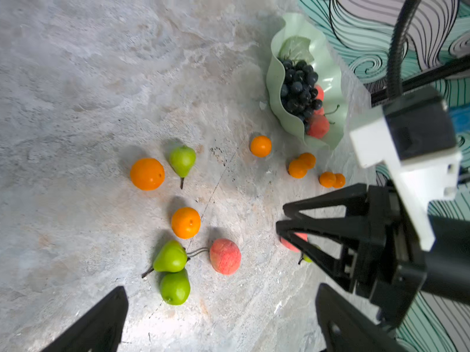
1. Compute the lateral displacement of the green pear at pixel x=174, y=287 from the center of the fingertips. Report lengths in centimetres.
Left: 4.6cm
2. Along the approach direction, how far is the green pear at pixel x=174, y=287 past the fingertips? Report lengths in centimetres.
Around 7.0cm
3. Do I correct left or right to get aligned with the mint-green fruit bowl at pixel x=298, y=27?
Right
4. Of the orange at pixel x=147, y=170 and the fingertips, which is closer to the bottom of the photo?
The fingertips
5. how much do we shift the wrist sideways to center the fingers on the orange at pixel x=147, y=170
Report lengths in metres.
Left: 0.070m
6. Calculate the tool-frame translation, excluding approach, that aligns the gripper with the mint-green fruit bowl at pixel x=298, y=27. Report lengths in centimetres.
Right: 13.9cm and up: 15.8cm
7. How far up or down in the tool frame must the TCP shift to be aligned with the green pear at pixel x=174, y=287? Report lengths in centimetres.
Down: 8.9cm
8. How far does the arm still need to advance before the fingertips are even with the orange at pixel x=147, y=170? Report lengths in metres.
Around 0.114m
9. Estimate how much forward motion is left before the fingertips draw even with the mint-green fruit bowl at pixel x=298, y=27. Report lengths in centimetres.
Around 36.2cm
